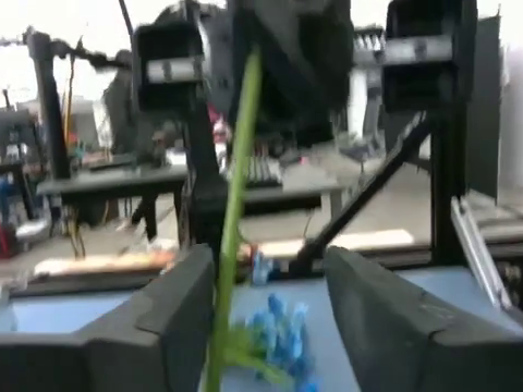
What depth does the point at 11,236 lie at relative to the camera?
3.399 meters

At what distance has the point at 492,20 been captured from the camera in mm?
3304

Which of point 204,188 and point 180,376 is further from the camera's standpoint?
point 204,188

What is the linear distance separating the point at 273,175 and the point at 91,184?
497 mm

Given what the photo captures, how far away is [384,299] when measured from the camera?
73mm

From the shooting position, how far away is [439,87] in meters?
0.188

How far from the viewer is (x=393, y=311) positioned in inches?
2.74

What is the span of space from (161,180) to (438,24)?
2.526ft

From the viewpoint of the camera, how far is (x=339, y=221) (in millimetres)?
543

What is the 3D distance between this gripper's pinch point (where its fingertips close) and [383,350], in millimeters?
43

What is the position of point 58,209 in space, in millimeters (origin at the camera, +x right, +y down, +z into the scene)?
(-544, 36, 907)

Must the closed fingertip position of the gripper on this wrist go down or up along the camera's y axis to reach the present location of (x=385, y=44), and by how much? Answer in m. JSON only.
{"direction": "up", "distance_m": 0.098}

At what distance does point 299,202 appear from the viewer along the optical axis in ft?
3.042

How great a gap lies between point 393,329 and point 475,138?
4107 mm

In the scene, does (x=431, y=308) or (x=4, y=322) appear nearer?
(x=431, y=308)

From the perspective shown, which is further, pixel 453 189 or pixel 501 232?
pixel 501 232

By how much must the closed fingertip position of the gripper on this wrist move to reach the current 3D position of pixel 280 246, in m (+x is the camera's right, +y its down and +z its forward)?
(0.031, 0.073, 0.542)

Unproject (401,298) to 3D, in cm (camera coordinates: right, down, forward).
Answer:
(2.8, 2.1, 7.3)

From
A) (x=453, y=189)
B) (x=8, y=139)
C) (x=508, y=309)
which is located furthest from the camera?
(x=8, y=139)

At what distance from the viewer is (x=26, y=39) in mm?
850

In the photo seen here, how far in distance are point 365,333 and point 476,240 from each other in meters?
0.489

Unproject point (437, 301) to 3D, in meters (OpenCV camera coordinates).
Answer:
(0.035, 0.021, 0.071)

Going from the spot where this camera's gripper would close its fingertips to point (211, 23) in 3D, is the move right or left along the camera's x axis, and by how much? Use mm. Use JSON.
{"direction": "left", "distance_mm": 30}

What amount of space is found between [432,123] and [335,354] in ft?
1.127

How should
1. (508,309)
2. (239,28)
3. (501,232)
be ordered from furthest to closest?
1. (501,232)
2. (508,309)
3. (239,28)

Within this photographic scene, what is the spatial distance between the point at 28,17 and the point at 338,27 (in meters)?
4.091

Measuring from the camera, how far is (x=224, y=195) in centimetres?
52.1
